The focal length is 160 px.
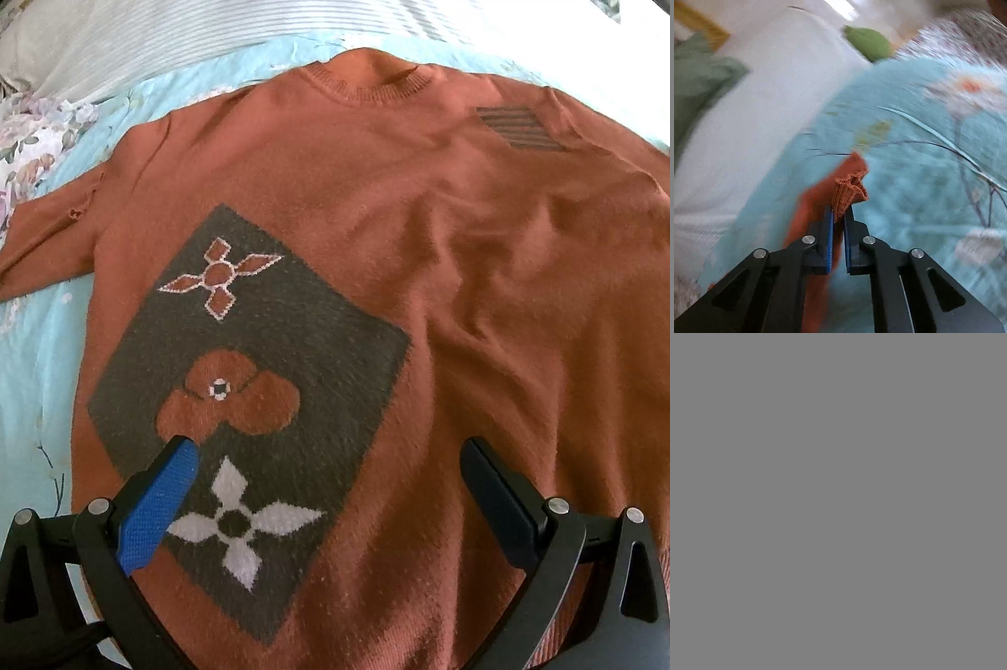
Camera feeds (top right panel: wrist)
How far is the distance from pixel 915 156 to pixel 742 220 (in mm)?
353

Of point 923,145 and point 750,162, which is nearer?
point 923,145

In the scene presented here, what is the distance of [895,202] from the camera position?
13.7cm

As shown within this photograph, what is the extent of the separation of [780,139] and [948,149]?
12.39 inches

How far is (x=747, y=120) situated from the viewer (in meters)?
0.322

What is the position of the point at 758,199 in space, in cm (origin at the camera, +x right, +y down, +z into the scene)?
(-16.0, 6.4, 27.6)

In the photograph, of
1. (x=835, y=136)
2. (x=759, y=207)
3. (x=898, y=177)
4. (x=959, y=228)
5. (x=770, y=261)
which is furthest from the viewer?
(x=759, y=207)

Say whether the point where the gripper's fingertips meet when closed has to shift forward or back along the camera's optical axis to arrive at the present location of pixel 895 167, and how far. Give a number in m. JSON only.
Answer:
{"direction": "forward", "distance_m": 0.027}

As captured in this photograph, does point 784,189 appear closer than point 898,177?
No

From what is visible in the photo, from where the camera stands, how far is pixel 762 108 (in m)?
0.326

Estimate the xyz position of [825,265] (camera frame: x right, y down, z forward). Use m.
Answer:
(-0.007, 0.043, 0.060)

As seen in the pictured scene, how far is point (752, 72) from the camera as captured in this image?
28.6 cm

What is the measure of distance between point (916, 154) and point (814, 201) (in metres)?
0.109

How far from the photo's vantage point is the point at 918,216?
0.383 feet

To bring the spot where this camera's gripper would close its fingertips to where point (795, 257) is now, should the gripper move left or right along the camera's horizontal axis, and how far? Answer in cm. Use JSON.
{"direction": "left", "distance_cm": 1.8}

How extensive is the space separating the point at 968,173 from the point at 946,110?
0.083 meters

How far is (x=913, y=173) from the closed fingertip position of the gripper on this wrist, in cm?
8.1

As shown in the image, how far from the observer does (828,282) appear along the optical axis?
110 millimetres

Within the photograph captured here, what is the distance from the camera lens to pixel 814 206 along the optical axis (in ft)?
0.427

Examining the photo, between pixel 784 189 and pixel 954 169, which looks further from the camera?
pixel 784 189

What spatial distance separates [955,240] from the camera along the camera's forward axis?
0.086 meters

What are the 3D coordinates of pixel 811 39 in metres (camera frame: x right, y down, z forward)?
(-0.071, -0.326, 0.303)

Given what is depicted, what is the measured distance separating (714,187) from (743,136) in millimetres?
172

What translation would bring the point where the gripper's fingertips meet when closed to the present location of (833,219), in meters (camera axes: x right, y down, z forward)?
(-0.003, -0.005, -0.025)

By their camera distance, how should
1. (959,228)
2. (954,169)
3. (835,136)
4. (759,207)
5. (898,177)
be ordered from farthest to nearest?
(759,207)
(835,136)
(898,177)
(954,169)
(959,228)

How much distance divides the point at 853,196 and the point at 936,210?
70 mm

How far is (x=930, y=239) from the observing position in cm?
9.9
